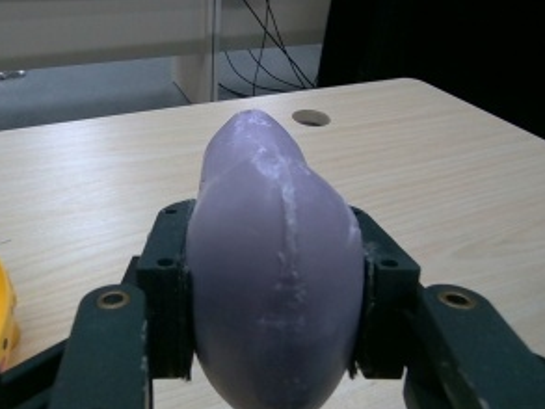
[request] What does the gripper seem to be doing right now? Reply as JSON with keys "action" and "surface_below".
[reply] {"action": "holding a purple object between its jaws", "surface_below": "light wood-look table"}
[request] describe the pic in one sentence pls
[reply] A dark two-jaw gripper holds a smooth, rounded pale purple object over a light wood-look table, with part of something yellow at the left edge and black cables hanging in the background.
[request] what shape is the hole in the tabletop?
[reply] Round, seen as an oval
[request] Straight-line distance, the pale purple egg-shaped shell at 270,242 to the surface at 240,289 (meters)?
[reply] 0.01
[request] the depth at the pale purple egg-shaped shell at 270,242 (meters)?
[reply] 0.07
